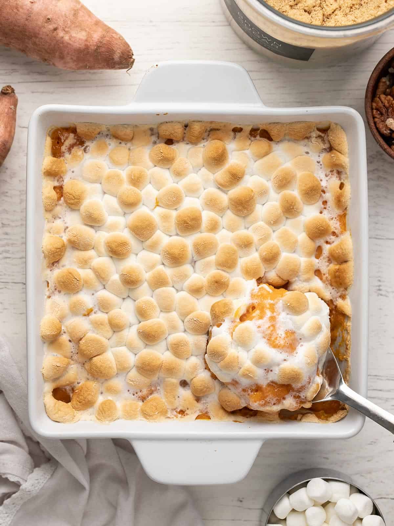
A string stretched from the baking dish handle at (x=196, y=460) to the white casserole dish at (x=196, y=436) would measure 0.7 inches.
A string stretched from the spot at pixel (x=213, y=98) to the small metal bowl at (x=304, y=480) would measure 11.3 inches.
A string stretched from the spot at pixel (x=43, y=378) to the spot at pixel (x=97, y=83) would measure 8.8 inches.
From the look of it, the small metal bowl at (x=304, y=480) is 23.6 inches from the camera.
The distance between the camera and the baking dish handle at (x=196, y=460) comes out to 22.0 inches.
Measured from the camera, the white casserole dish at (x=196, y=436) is 21.8 inches away.
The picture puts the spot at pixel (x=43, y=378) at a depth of 22.4 inches.
